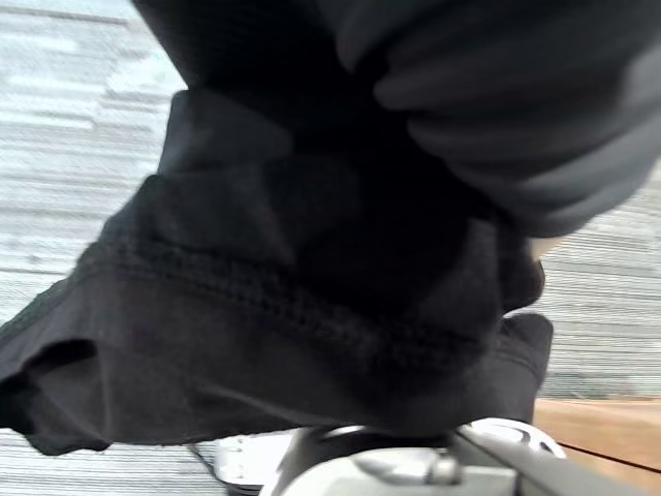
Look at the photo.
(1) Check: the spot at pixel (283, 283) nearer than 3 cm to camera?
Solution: no
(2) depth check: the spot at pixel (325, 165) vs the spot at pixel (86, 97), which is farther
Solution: spot at pixel (86, 97)
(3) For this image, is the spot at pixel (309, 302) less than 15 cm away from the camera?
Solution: yes
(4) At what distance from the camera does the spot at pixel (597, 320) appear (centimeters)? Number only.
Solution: 78.1
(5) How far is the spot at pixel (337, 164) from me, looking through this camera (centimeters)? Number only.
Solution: 7.1
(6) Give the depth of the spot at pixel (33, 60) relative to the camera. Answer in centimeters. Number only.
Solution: 72.9
